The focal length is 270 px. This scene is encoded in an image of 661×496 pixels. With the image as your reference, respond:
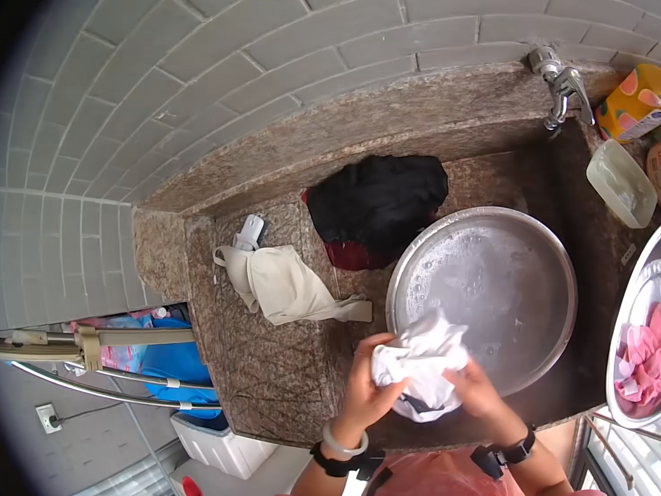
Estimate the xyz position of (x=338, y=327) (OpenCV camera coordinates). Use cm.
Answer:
(1.6, 18.0, 60.6)

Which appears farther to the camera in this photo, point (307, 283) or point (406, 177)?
point (307, 283)

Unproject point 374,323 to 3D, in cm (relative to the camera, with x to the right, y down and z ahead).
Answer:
(10.2, 17.9, 62.5)

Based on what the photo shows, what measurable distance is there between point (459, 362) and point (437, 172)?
14.87 inches

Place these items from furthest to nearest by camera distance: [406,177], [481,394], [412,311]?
[412,311] > [406,177] > [481,394]

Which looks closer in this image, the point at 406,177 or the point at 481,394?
the point at 481,394

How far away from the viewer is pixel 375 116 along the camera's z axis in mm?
348

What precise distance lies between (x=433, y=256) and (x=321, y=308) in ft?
0.830

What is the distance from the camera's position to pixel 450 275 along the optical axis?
1.698 ft

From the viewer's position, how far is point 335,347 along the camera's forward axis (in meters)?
0.571

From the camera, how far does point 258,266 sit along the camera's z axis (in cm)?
54.5

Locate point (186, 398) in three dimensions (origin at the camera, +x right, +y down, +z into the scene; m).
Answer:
(-0.452, 0.439, 0.645)

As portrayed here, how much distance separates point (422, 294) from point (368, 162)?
11.38 inches

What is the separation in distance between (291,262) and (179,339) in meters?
0.391

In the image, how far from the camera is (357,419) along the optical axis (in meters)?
0.299

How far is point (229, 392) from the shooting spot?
588 mm

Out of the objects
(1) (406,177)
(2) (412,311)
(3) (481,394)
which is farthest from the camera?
(2) (412,311)

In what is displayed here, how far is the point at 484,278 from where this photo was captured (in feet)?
1.605

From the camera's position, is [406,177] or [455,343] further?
[406,177]

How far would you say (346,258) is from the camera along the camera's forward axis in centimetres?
64.6

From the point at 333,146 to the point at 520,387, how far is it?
1.854 ft

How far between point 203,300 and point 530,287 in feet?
2.445

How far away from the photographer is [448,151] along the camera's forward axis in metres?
0.496
